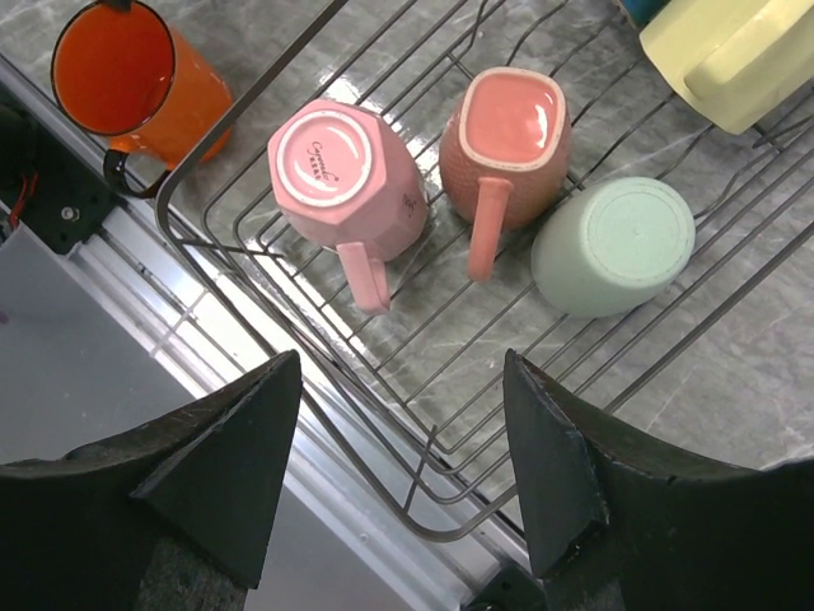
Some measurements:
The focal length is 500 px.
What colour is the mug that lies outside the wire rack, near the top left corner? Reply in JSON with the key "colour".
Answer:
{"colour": "orange"}
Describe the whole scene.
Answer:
A gripper with two dark jaws, empty in this view, is held over a metal wire rack on a grey marbled surface. Several cups and mugs in different colours sit in the rack, some of them upside down, and another mug lies outside it. Metal rails and a plain grey surface run along the lower left.
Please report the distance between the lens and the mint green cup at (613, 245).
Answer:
23.1 centimeters
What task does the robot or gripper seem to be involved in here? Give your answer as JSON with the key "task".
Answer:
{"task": "handling mugs on or around a wire rack"}
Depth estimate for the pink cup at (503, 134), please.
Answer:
24.1 centimeters
